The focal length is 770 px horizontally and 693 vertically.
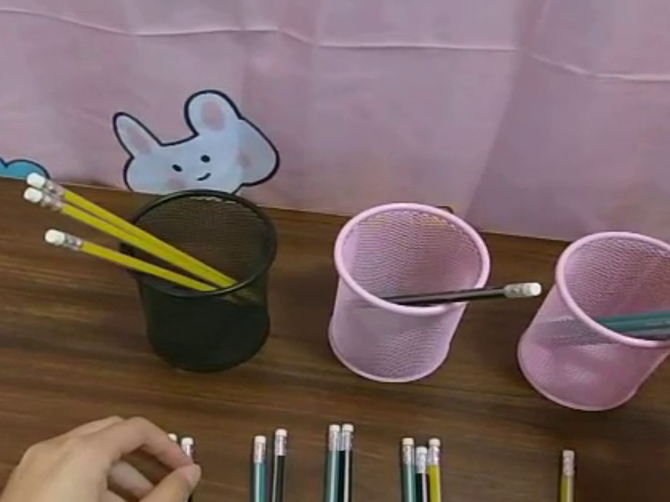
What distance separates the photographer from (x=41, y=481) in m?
0.318

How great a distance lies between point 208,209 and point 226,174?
0.129 m

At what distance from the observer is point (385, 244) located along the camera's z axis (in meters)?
0.467

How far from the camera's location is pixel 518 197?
0.566m

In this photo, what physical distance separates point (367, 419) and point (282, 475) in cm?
6.8

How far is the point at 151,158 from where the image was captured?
0.571 metres

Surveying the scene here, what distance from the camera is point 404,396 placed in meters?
0.494

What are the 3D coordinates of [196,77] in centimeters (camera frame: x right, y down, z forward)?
(-9.1, -12.5, 51.0)

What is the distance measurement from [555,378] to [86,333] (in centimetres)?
31.4

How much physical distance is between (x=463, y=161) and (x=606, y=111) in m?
0.101

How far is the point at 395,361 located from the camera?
48.4 centimetres

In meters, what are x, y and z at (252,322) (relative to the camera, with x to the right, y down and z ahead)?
(-0.055, 0.053, 0.505)

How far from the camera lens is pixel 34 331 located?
507mm

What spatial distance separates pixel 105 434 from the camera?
349 mm

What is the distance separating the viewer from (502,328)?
53.5cm

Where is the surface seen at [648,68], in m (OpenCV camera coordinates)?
(0.184, -0.118, 0.470)
